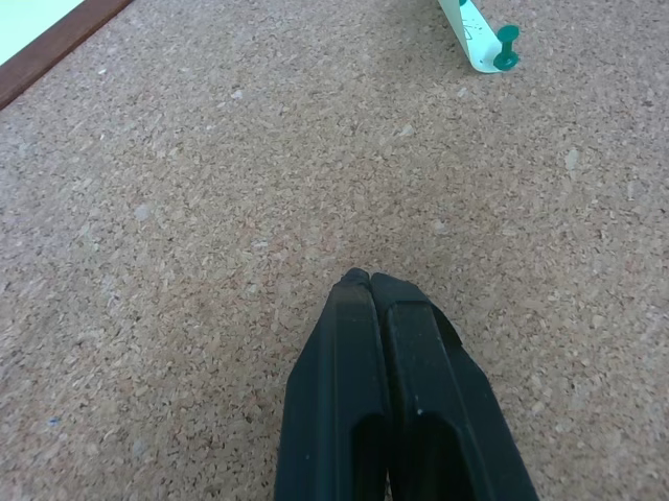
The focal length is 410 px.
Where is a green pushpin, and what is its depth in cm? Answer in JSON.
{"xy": [505, 45], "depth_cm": 13.6}
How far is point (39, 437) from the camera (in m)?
0.096
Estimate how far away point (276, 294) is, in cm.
10.8
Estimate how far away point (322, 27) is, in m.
0.158
